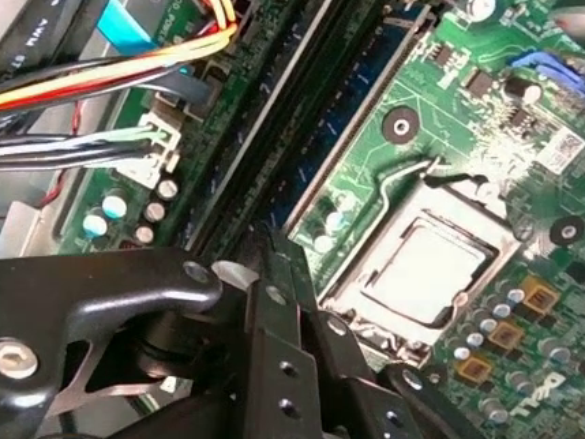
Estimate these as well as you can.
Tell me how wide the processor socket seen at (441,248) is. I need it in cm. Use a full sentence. The real width of the processor socket seen at (441,248) is roughly 5.6 cm.
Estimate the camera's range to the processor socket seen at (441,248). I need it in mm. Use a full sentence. The estimated depth of the processor socket seen at (441,248) from the camera is 187 mm.
